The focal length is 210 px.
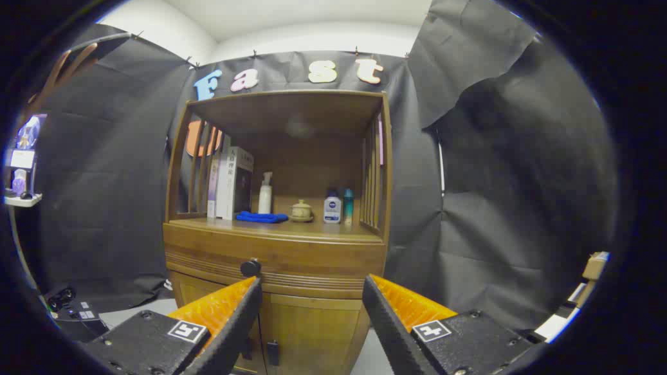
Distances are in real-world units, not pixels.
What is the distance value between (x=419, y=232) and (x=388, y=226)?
2.193 feet

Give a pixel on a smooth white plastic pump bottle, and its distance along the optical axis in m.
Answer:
(265, 195), 0.730 m

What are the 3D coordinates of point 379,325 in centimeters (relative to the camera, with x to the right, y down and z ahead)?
(3.0, 9.4, 9.4)

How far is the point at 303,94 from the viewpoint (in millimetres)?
478

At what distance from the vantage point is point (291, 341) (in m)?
0.38

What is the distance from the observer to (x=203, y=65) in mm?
1152

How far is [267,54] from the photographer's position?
1.19m

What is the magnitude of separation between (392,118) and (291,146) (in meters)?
0.65

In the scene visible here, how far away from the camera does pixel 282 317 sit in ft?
1.26

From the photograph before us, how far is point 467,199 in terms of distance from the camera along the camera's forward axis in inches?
31.55

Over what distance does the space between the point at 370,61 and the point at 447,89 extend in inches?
25.50

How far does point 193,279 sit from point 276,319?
24.1 cm

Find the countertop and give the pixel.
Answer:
(309, 228)

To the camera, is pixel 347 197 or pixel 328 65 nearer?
pixel 347 197

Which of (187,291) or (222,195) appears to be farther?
(222,195)

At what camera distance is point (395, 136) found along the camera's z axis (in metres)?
1.09

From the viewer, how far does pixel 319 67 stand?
1.17 m

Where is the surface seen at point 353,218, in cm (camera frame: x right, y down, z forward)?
(7.6, 13.2, 76.9)

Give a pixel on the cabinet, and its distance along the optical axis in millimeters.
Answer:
[283,253], 397 millimeters

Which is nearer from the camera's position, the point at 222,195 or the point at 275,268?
the point at 275,268
